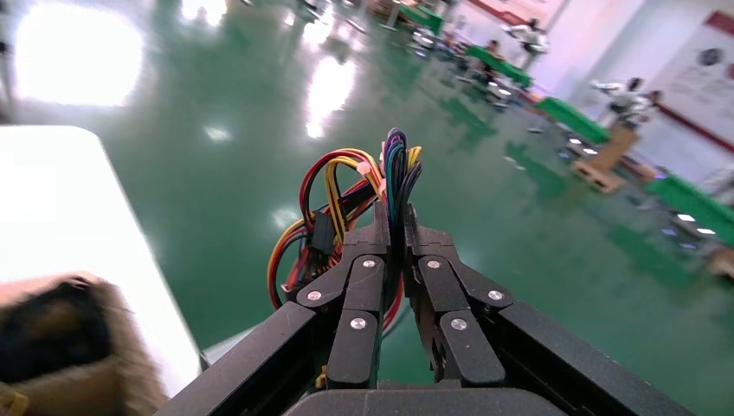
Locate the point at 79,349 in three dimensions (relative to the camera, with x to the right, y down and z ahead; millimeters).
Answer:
(-298, 141, 383)

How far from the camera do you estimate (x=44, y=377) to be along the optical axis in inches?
13.68

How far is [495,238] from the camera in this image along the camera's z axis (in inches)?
110.99

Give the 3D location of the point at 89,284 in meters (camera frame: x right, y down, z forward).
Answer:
(-0.299, 0.077, 0.400)

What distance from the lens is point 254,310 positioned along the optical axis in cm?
159.9

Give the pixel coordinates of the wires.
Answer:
[346, 186]

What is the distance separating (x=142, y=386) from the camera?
0.371 m

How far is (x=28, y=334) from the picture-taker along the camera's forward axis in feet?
1.199

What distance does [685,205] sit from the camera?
168.27 inches

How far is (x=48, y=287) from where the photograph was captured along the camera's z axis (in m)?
0.379

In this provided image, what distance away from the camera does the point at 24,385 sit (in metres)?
0.335
